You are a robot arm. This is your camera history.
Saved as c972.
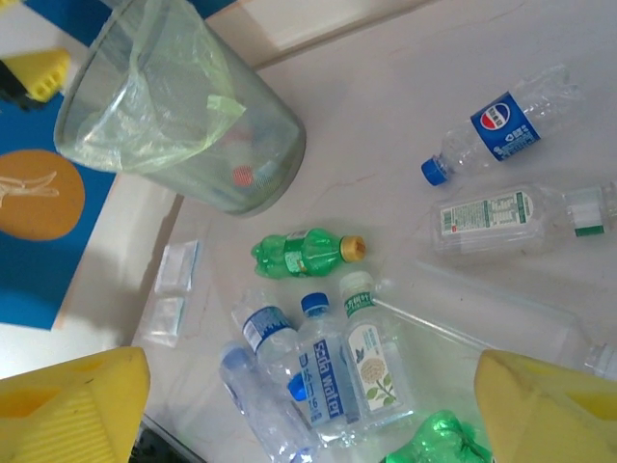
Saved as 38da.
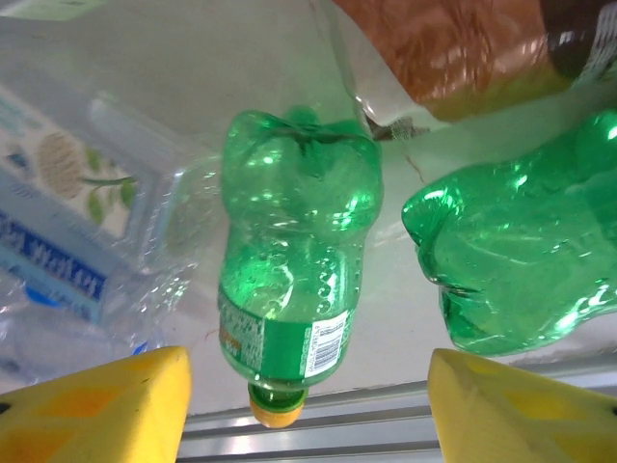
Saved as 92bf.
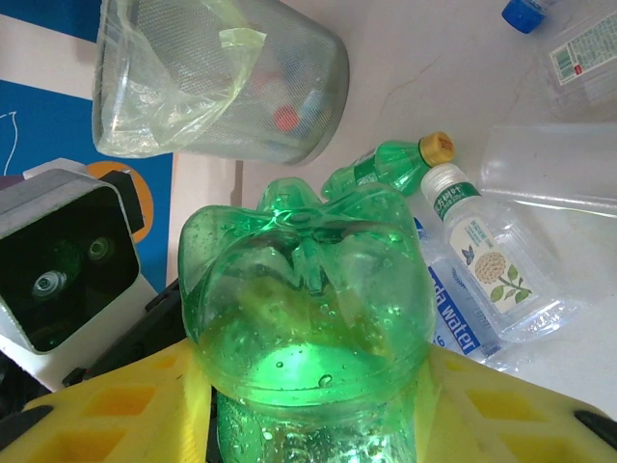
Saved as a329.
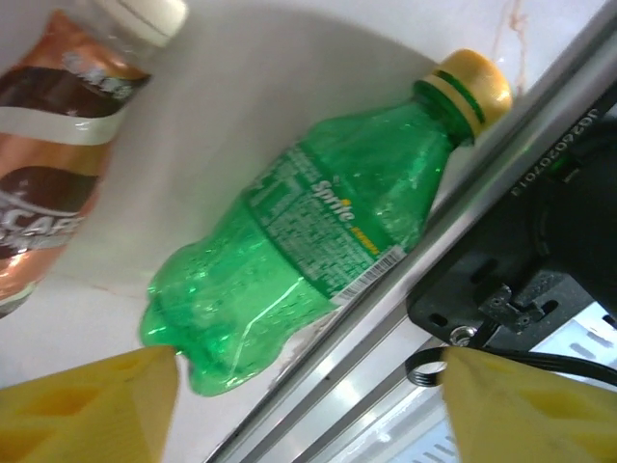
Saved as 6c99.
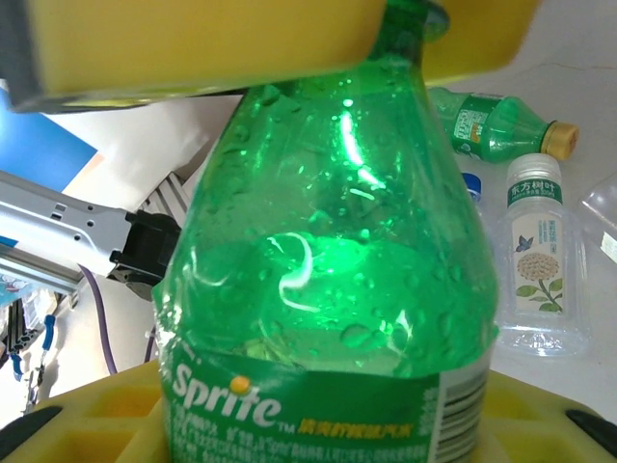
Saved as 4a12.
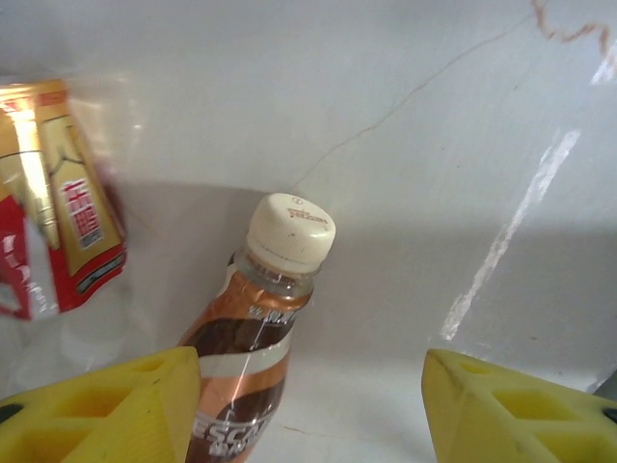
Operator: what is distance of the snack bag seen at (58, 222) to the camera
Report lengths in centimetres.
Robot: 14.7 cm
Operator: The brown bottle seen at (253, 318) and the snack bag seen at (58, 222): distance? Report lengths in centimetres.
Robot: 8.5 cm
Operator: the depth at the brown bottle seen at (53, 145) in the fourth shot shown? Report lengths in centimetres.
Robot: 13.2 cm
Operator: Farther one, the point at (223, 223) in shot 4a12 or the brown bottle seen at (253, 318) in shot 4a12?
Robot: the point at (223, 223) in shot 4a12
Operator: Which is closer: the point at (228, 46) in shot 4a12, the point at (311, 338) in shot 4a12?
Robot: the point at (228, 46) in shot 4a12
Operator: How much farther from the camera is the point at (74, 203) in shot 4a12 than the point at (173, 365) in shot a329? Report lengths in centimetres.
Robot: 6.1 cm
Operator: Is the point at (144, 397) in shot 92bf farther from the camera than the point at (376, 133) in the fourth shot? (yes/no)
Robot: no
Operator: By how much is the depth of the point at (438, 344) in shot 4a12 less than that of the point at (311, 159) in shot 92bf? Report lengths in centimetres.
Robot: 39.7 cm
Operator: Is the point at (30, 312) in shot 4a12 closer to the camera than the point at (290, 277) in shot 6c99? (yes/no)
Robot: no
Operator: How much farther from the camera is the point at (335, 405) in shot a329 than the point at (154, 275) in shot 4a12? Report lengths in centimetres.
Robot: 3.5 cm
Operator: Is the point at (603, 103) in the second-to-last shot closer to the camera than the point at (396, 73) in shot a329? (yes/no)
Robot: no
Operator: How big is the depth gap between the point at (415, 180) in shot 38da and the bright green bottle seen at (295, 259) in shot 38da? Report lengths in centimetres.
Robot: 3.0 cm
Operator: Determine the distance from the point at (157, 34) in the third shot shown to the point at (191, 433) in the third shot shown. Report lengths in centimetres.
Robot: 36.9 cm
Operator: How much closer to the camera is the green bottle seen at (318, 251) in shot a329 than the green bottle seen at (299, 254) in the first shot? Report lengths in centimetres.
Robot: 33.4 cm
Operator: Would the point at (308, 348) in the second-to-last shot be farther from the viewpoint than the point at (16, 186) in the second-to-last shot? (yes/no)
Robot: no
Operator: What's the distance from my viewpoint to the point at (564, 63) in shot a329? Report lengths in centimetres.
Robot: 14.9 cm
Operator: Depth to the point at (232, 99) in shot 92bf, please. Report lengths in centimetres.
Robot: 41.3 cm
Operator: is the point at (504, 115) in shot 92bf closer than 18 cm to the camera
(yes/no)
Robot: no
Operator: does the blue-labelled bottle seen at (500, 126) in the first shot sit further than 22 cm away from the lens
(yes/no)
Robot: yes
